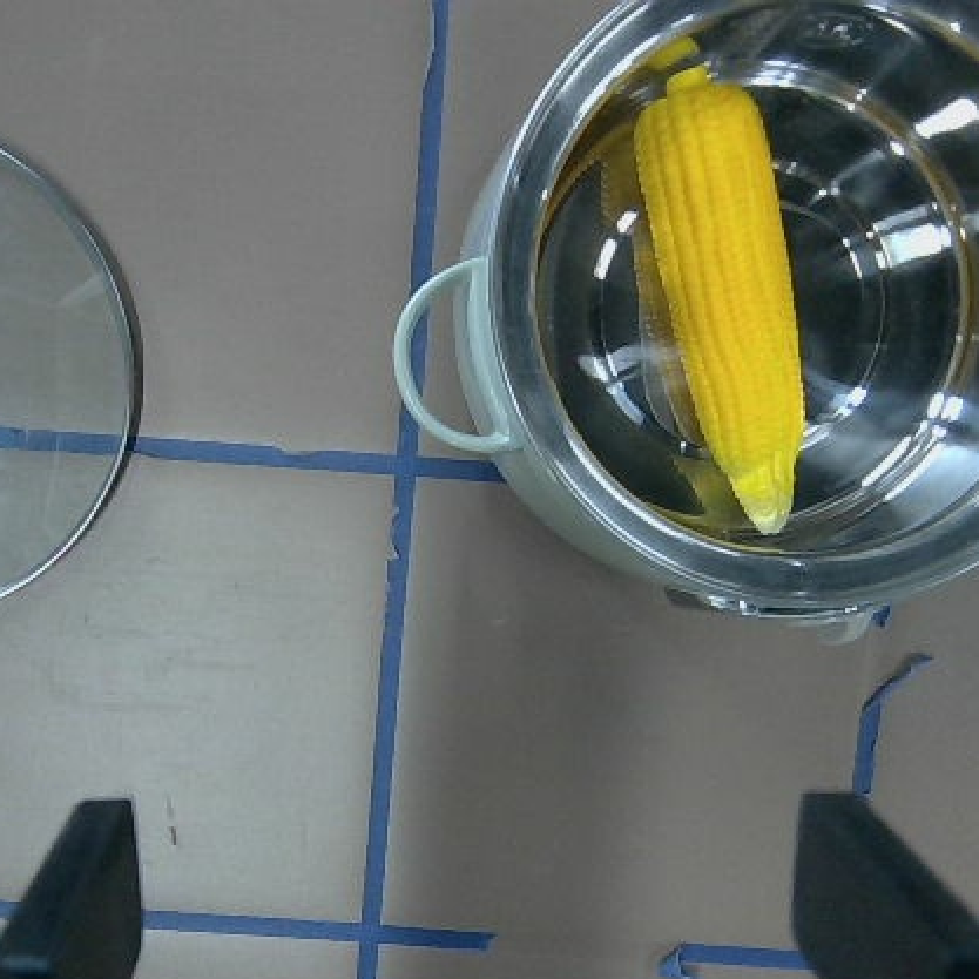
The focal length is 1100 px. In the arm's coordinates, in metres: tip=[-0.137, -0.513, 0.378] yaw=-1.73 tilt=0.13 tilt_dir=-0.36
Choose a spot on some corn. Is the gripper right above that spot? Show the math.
Corn: at (703, 142)
Spot straight below the gripper: (408, 577)
Error right in the picture ≈ 0.114 m
Error up in the picture ≈ 0.177 m
Picture right, in the arm's axes = (cos(yaw), sin(yaw)) = (cos(-1.73), sin(-1.73)) = (-0.159, -0.987)
Picture up, in the arm's axes = (-sin(yaw), cos(yaw)) = (0.987, -0.159)
Move = error right × picture right + error up × picture up = 0.114 × (-0.159, -0.987) + 0.177 × (0.987, -0.159) = (0.157, -0.141) m
New position = tip + move = (-0.137, -0.513) + (0.157, -0.141) = (0.020, -0.654) m
Distance to move = √(0.157² + (-0.141)²) = 0.211 m
Lined up (within 0.02 m)? 0.211 ≥ 0.02, so no
